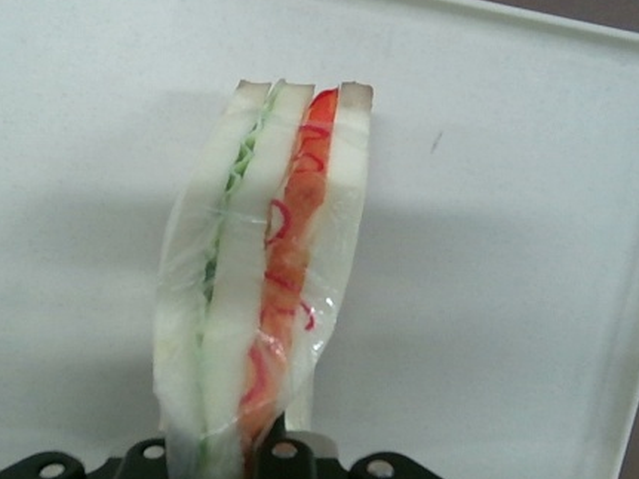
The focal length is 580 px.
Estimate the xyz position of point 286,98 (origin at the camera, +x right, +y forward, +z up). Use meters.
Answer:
(-0.010, 0.171, 0.042)

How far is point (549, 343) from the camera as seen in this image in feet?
0.895

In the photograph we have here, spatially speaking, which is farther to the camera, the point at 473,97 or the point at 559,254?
the point at 559,254

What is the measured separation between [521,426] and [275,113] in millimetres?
199

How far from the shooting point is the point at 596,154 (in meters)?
0.259

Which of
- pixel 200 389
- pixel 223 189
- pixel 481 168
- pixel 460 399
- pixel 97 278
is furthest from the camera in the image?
pixel 460 399

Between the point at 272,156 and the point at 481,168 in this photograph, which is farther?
the point at 481,168

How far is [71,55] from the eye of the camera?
0.679ft

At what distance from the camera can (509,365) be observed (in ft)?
0.889

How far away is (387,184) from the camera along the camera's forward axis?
24.2 centimetres

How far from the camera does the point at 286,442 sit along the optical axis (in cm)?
12.2

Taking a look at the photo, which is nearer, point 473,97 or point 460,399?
point 473,97

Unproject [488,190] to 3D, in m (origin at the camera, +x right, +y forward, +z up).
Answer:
(0.072, 0.252, 0.021)

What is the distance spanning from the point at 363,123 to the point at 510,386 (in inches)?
6.41

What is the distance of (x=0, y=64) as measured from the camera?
202 mm

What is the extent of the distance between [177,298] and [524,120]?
0.178m

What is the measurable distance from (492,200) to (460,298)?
4.5 cm

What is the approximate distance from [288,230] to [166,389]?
4.8 cm

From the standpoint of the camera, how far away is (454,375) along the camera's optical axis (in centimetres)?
26.6

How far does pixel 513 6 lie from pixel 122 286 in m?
0.197

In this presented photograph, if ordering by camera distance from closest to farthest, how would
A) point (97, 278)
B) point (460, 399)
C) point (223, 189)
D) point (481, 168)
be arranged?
point (223, 189) → point (97, 278) → point (481, 168) → point (460, 399)

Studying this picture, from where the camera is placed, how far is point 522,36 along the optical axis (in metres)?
0.242

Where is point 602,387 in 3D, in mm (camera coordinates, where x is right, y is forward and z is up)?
(134, 283, -70)
